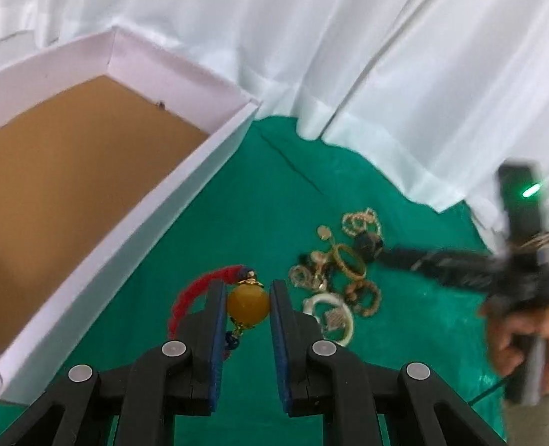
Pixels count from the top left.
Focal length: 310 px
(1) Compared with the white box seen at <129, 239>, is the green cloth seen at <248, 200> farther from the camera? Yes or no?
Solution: Yes.
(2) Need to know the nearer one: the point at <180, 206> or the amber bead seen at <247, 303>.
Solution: The nearer to the camera, of the point at <180, 206> and the amber bead seen at <247, 303>, is the amber bead seen at <247, 303>.
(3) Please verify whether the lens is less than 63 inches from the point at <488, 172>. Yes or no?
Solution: Yes.
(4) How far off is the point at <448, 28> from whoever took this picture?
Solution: Seen from the camera, the point at <448, 28> lies at a depth of 477 millimeters.
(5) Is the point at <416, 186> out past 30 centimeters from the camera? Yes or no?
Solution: Yes.
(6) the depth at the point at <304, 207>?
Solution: Seen from the camera, the point at <304, 207> lies at a depth of 509 millimeters.
